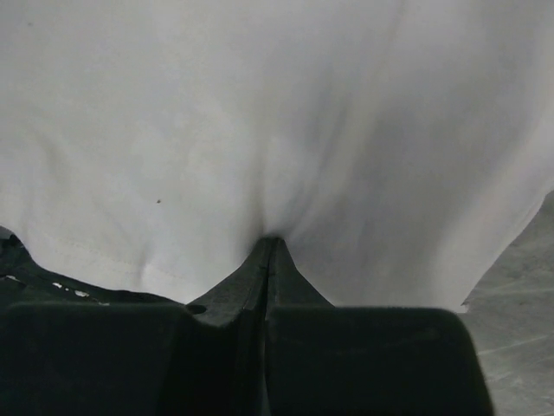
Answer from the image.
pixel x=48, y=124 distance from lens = 12.0 cm
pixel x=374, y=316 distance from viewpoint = 3.3 cm
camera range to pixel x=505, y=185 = 12.6 cm
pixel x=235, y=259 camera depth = 14.9 cm
